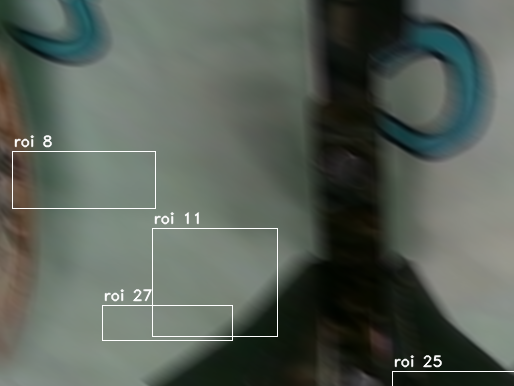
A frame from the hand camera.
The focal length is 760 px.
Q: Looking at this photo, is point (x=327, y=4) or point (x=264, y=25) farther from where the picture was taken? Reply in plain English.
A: Point (x=264, y=25) lies farther out.
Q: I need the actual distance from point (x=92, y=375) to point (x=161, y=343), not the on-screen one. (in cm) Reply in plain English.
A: I'd say 2.3 cm.
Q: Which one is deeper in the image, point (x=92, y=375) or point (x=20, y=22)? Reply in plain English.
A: Looks like point (x=92, y=375).
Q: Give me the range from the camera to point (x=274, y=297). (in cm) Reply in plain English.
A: I'd say 12.2 cm.
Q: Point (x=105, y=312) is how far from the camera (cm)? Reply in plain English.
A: 18.5 cm, roughly.
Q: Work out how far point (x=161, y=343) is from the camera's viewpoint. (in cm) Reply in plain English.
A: About 18.6 cm.
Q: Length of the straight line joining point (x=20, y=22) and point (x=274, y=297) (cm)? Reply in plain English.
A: The distance is about 7.5 cm.
